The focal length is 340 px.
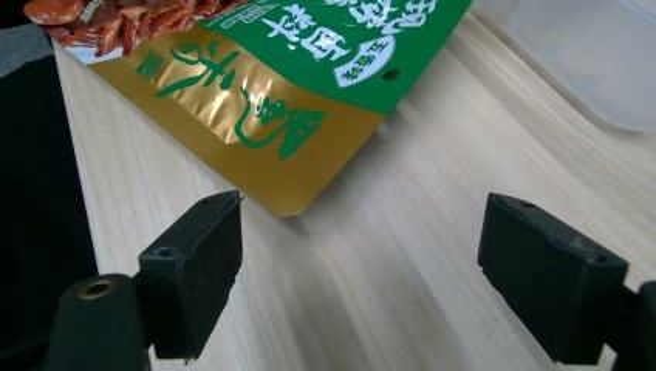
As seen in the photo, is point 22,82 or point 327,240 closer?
point 327,240

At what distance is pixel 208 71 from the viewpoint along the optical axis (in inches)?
6.62

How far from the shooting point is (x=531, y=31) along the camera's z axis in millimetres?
167

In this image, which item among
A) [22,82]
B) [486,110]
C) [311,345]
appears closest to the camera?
[311,345]

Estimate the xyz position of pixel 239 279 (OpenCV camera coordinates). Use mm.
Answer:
(-35, 37, 132)

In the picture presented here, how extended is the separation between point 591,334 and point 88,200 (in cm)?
18.2

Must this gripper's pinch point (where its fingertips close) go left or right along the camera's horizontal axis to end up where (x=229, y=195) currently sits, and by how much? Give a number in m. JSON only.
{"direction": "left", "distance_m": 0.035}

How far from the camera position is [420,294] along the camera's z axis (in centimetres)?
12.7

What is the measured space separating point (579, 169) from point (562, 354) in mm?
110

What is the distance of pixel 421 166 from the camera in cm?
15.3

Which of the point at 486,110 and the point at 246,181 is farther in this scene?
the point at 486,110

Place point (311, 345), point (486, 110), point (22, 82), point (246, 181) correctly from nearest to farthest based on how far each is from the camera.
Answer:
1. point (311, 345)
2. point (246, 181)
3. point (486, 110)
4. point (22, 82)

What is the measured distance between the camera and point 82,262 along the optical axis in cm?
21.8

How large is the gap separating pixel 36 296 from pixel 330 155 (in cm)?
20.5

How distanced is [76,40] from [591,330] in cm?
25.1

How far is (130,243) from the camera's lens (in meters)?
0.140

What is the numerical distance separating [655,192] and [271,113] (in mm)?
171

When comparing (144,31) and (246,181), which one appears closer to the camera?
(246,181)

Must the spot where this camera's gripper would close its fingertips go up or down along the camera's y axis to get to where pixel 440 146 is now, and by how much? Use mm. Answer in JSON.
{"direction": "up", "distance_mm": 25}

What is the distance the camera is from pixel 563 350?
7.0 centimetres

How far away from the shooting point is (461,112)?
6.56 inches

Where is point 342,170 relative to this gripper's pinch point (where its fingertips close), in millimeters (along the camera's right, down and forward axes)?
(-2, -13, 41)

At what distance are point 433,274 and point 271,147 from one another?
86 millimetres

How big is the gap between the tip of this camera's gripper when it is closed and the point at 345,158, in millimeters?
36

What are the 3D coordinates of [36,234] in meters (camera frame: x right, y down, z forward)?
(-0.195, 0.033, 0.224)

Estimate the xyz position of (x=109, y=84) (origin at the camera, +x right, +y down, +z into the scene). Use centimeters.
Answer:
(-12.0, -5.6, 18.4)

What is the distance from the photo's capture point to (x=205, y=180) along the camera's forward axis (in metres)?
0.153
